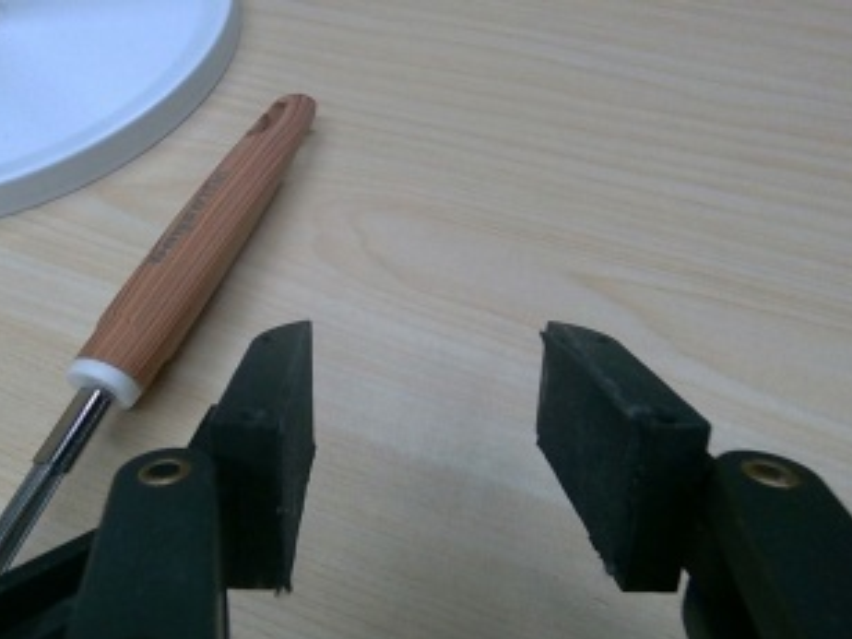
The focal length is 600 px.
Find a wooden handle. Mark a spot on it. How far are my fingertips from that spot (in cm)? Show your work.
Where the fingertips would meet: at (422, 377), depth ≈ 11.2 cm
Wooden handle: at (150, 316), depth ≈ 15.0 cm
Forward = object depth - fingertip depth = 15.0 - 11.2 = 3.8 cm
Right of the fingertips ≈ -6.5 cm
Down from the fingertips ≈ -1.2 cm
Total distance = sqrt(forward^2 + right^2 + down^2) = sqrt(3.8^2 + (-6.5)^2 + (-1.2)^2) = 7.6 cm
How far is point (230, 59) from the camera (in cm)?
23.7
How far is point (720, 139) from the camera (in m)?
0.207
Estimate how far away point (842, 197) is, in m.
0.192
